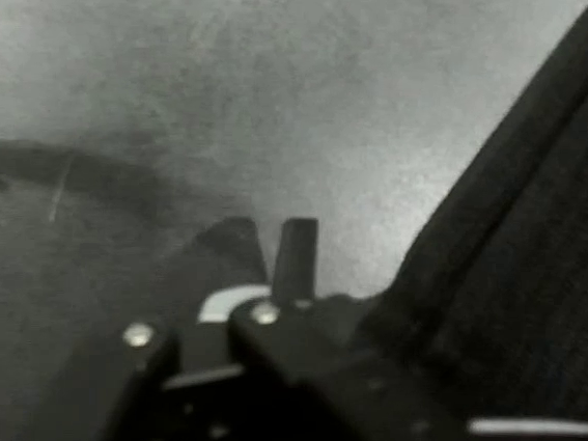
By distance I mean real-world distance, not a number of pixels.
- point-to-point distance point (270, 221)–point (187, 97): 37 mm
- distance camera to point (453, 131): 196 mm
- measured distance point (247, 238) to point (453, 131): 61 mm
